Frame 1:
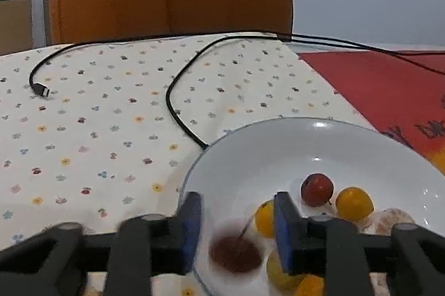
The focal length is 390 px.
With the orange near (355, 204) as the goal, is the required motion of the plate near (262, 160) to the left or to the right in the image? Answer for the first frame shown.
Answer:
right
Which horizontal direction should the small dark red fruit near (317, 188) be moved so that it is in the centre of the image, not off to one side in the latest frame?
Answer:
left
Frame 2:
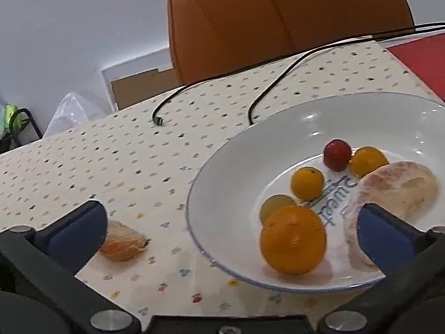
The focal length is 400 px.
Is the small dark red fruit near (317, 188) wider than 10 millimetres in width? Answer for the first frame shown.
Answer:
yes
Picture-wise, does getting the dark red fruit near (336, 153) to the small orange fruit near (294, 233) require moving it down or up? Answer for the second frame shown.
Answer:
down
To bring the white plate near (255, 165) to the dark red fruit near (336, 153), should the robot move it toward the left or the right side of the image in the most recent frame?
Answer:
right
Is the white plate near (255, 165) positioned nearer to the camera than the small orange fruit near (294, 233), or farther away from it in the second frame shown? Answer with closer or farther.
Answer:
farther
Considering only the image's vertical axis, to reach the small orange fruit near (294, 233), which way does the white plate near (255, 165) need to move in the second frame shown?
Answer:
down
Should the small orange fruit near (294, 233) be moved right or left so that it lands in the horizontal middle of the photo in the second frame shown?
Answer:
left
